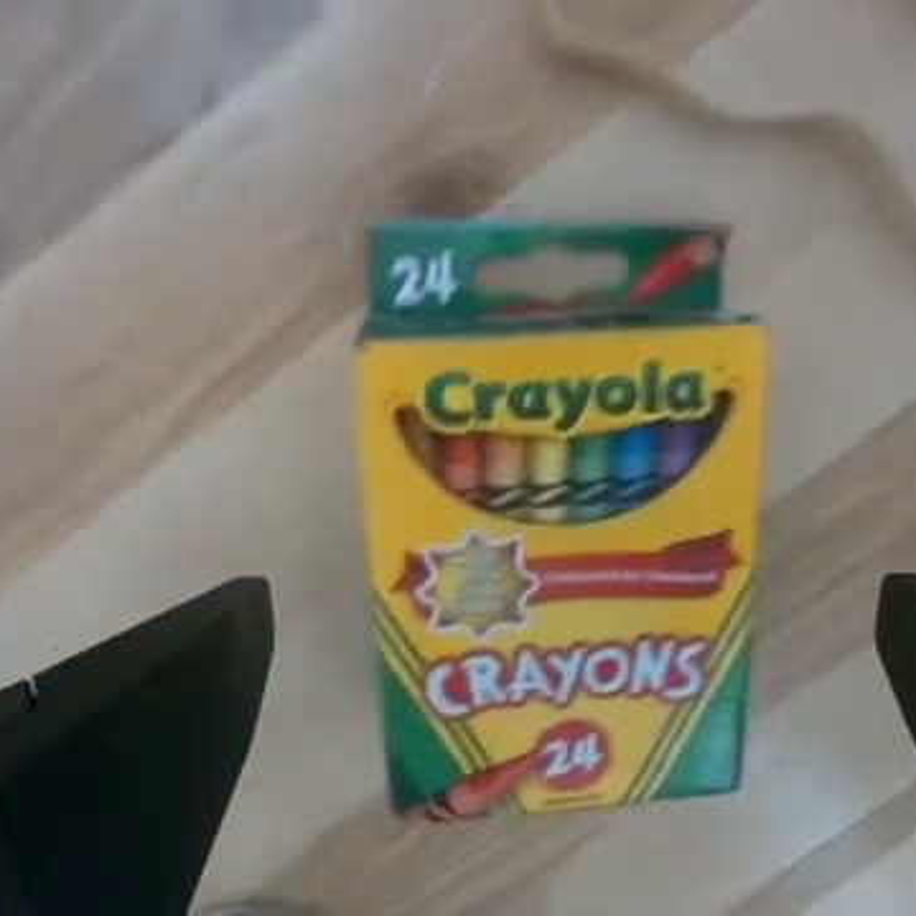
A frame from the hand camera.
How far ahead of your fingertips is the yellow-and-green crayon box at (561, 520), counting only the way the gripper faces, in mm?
35 millimeters
